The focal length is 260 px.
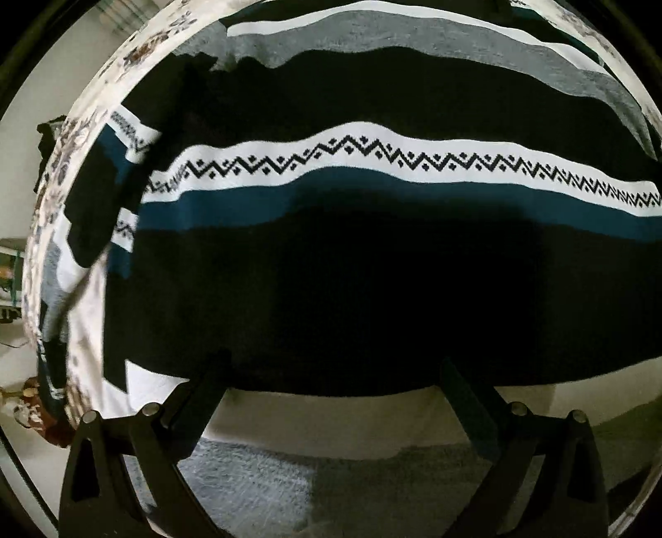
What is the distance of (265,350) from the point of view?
11.5cm

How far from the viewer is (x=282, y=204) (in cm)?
12.3

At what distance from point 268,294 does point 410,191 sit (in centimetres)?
8.4

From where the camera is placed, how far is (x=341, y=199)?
118mm

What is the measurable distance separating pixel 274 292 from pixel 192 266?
2.11 inches

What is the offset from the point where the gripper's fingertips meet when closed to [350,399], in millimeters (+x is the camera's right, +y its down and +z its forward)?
(8, 20, -23)

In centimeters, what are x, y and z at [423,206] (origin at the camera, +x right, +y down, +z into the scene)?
(4.4, -3.6, 11.3)

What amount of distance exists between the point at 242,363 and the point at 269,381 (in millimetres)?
16

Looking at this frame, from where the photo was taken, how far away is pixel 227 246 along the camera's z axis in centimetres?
12.5

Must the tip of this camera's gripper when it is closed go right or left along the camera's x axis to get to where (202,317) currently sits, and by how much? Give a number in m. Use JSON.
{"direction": "left", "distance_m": 0.068}

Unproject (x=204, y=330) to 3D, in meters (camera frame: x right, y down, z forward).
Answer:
(-0.067, 0.026, 0.120)

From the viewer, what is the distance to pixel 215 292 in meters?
0.123

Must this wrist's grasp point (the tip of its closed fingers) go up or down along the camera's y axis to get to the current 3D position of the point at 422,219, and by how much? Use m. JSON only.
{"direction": "up", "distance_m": 0.063}

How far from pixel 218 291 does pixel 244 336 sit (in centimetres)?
2.7

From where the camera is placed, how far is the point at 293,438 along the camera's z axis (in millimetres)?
106

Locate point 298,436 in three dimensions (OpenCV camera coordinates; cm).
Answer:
(-1.7, 7.5, 10.6)

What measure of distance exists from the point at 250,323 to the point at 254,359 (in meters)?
0.017

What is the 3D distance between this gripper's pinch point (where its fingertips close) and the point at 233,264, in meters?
0.066

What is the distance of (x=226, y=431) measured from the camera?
110 mm

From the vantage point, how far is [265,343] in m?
0.115

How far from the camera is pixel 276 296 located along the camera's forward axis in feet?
0.384
